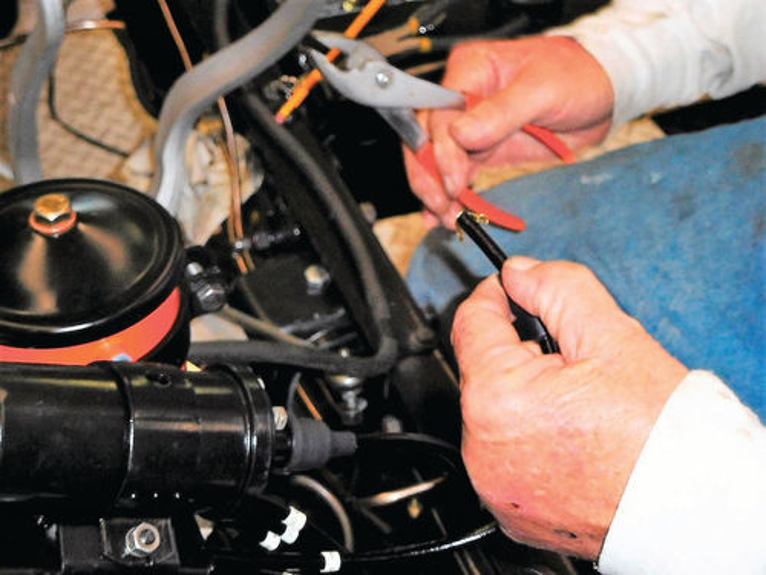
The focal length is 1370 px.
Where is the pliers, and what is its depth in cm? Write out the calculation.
Pixel: (405, 103)
Edges: (316, 36), (524, 223)
Size in the image = sqrt((524 - 316)^2 + (223 - 36)^2) = 280 px
True size ≈ 19.2 cm
Distance = focal length * true size / size in the image = 1370 * 19.2 / 280 = 93.9 cm
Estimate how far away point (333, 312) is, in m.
0.943
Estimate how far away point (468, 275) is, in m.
0.997
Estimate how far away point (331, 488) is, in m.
0.911
